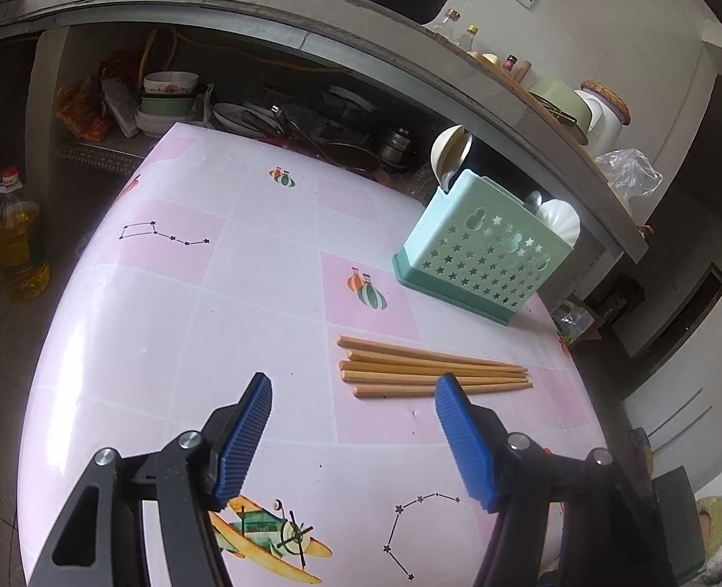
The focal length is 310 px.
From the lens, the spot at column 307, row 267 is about two hundred eighty millimetres away.
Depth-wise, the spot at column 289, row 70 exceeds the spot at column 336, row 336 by four hundred eighty-one millimetres.
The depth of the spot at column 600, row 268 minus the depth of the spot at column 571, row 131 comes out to seven hundred ninety-seven millimetres.
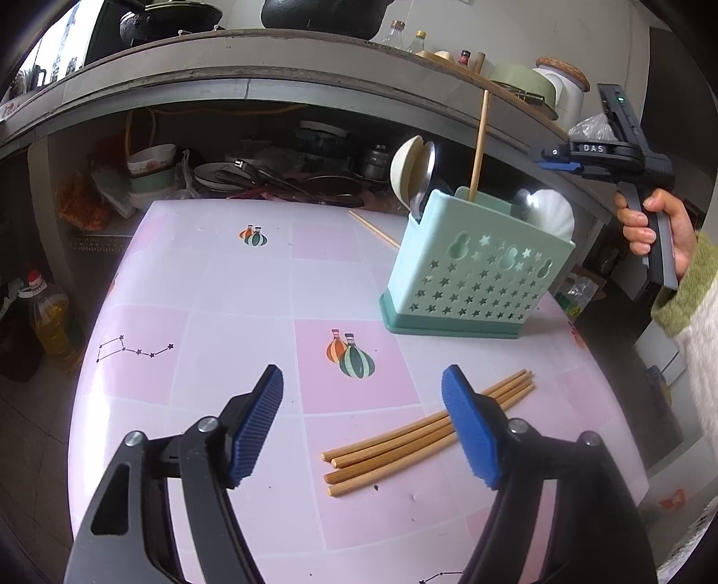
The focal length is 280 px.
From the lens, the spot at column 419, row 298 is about two hundred forty-seven millimetres away.
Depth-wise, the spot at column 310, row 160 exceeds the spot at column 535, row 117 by three hundred sixty-seven millimetres.
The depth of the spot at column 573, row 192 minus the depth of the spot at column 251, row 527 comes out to three hundred forty-nine millimetres.
